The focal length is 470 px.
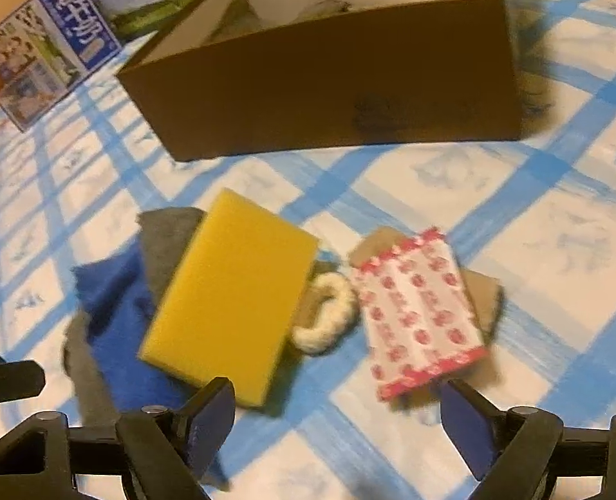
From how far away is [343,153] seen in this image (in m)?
0.39

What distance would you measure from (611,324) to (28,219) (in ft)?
2.12

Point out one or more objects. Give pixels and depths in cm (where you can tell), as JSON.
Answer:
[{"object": "red-patterned packet", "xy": [417, 310], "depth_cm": 24.2}, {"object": "brown box", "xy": [340, 98], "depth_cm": 35.1}, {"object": "small cream ring", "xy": [324, 316]}, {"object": "sponge", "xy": [230, 297], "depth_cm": 25.9}]

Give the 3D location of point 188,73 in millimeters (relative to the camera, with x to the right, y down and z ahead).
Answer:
(-100, -147, 375)

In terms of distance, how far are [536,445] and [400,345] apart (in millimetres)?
162

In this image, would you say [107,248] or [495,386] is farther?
[107,248]

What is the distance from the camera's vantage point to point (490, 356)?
237mm

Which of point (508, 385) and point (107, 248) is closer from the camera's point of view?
point (508, 385)

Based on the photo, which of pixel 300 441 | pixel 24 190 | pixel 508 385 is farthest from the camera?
pixel 24 190

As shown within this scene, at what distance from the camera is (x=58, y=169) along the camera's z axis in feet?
2.06

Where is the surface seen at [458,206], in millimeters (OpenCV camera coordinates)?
(99, -30, 309)

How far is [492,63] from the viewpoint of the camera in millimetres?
282

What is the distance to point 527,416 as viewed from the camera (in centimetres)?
8.8

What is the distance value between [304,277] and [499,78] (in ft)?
0.60

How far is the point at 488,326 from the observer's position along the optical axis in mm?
236

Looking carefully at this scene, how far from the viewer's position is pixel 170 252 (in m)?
0.33

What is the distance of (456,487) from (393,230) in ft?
0.51

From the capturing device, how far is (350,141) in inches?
15.09
